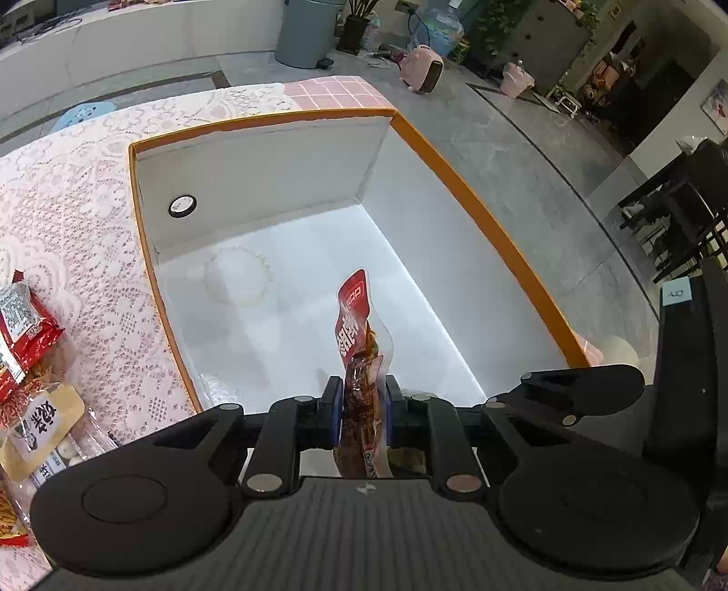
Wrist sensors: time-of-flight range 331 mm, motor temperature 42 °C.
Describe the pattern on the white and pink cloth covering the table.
lacy floral pattern
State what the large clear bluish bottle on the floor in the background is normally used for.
holding drinking water
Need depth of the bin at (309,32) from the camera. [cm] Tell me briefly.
About 108.2 centimeters.
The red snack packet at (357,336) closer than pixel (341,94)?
Yes
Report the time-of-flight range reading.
331 mm
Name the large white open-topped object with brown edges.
a box
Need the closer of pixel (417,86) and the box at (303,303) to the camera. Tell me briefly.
the box at (303,303)
